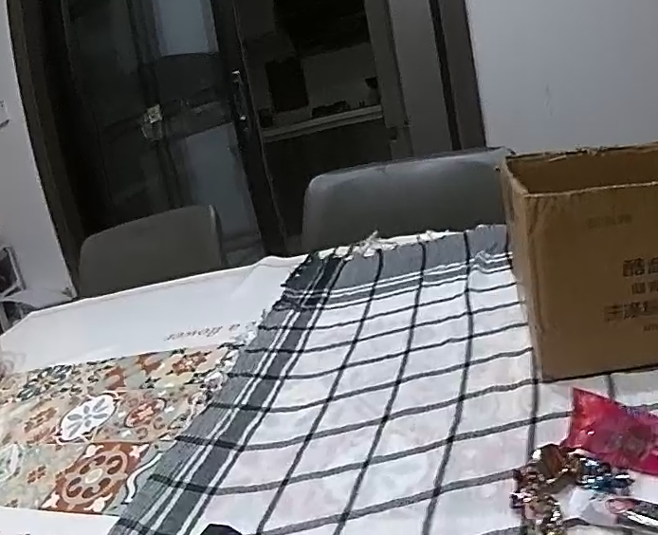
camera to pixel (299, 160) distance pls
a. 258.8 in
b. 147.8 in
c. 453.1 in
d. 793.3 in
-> b. 147.8 in
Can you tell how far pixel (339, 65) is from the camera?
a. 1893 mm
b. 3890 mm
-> b. 3890 mm
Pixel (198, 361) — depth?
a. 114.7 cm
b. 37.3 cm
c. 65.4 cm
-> c. 65.4 cm
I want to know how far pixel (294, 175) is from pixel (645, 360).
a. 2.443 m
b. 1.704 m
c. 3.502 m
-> c. 3.502 m
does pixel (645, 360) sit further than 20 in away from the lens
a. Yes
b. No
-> b. No
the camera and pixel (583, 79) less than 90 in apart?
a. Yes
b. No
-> a. Yes
